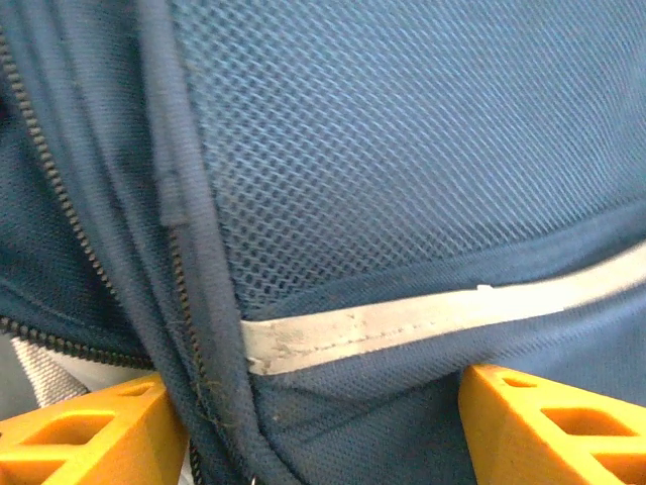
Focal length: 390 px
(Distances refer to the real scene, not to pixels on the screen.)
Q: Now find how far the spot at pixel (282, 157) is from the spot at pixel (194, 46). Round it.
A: 2 cm
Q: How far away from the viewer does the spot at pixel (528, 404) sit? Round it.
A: 7 cm
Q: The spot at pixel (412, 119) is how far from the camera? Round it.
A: 8 cm
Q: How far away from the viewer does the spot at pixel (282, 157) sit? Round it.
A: 7 cm
